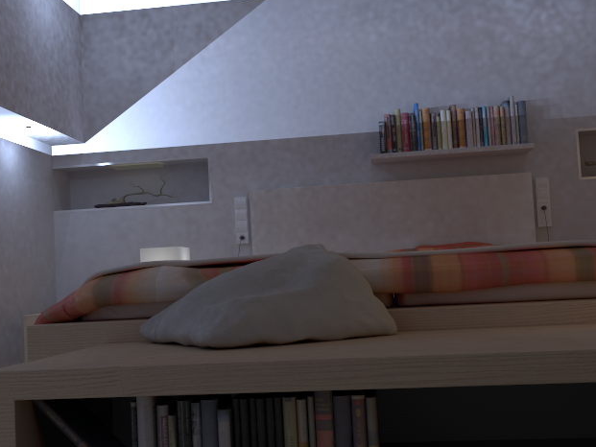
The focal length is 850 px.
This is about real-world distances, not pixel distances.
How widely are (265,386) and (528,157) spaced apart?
12.8ft

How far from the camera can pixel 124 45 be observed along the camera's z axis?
5.37 m

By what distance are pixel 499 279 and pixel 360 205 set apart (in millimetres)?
2903

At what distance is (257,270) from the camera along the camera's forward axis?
2034 mm

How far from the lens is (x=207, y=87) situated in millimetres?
5298

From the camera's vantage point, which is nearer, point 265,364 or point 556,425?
point 265,364

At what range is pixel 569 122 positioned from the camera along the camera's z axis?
5060mm

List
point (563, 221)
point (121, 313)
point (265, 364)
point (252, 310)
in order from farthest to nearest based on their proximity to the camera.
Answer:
point (563, 221), point (121, 313), point (252, 310), point (265, 364)

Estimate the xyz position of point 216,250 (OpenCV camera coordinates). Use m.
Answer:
(-0.50, 0.17, 5.23)

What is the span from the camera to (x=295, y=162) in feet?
17.1

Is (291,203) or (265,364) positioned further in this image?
(291,203)

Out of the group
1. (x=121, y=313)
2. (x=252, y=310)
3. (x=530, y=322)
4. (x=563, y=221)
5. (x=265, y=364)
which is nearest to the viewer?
(x=265, y=364)

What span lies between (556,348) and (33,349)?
52.9 inches

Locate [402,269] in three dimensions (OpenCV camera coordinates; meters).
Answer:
(0.27, 0.12, 2.20)

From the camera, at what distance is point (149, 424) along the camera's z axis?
5.15 ft

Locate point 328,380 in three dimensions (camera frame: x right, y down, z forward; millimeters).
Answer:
(53, 270, 1468)

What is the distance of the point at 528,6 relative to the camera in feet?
16.8

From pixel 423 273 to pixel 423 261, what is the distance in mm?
84

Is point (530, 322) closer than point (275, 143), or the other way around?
point (530, 322)

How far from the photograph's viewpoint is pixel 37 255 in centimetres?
506

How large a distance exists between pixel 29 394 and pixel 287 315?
1.90 feet

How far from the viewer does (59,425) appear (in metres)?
1.59

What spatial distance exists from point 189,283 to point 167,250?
2.51m
